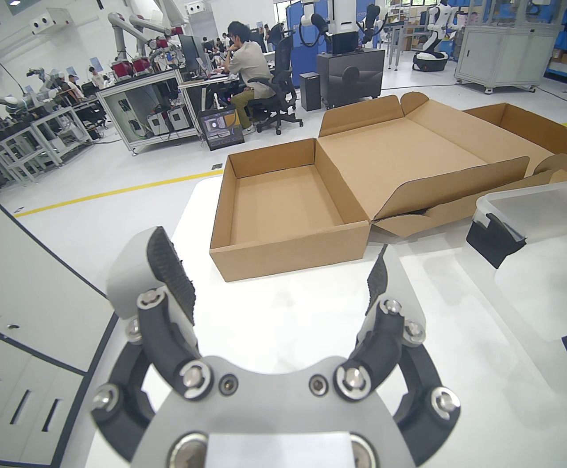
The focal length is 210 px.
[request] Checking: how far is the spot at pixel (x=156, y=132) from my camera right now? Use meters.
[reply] approximately 2.974 meters
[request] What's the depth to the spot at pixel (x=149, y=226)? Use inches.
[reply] approximately 67.3 inches
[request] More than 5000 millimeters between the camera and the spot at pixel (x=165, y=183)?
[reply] no
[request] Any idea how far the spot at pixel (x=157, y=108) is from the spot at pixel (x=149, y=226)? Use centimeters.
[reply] approximately 220.7 centimeters
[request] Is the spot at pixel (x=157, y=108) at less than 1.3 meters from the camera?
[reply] no
